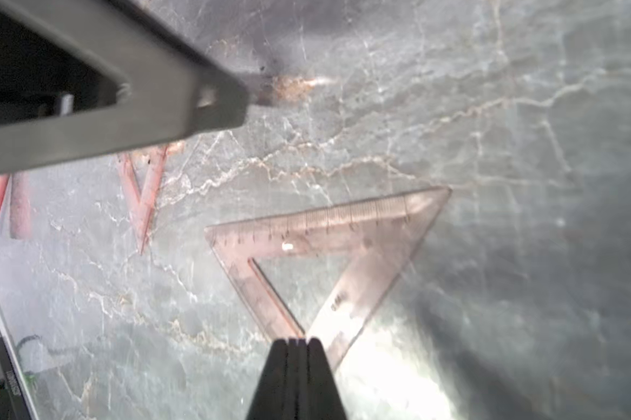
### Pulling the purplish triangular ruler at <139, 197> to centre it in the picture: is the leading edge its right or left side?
right

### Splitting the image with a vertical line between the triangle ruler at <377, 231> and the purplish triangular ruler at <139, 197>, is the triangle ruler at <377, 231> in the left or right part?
right

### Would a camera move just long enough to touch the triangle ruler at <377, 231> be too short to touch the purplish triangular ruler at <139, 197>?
yes

